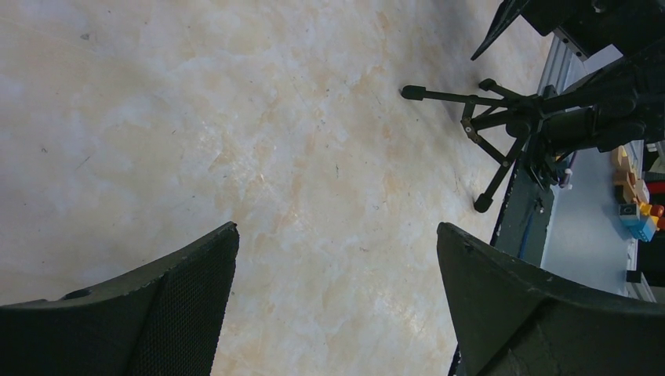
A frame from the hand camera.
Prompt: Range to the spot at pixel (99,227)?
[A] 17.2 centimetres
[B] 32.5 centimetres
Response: [A] 17.2 centimetres

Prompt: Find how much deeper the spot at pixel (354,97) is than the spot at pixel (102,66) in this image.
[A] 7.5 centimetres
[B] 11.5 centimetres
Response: [B] 11.5 centimetres

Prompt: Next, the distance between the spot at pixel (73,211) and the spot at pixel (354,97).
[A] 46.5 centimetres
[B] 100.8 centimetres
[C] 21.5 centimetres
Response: [C] 21.5 centimetres

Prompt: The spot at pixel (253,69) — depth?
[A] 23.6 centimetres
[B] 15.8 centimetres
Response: [A] 23.6 centimetres

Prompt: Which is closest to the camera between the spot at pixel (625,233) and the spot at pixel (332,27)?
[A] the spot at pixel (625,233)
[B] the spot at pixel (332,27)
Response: [B] the spot at pixel (332,27)

